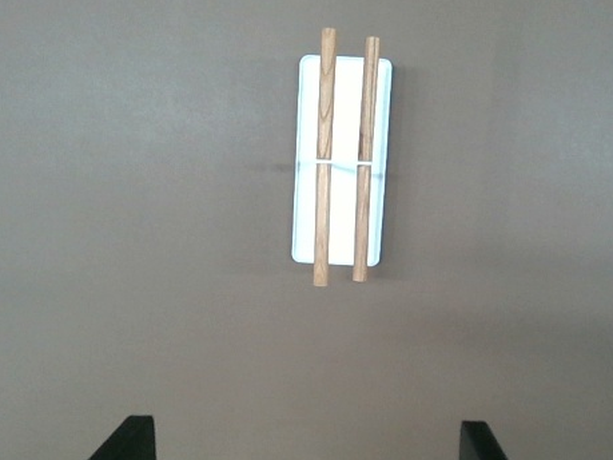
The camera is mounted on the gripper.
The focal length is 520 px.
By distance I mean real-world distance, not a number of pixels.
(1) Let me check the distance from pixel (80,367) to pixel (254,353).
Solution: 8.8 in
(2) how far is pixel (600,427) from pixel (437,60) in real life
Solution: 19.9 in
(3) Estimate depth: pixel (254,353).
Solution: 25.7 in
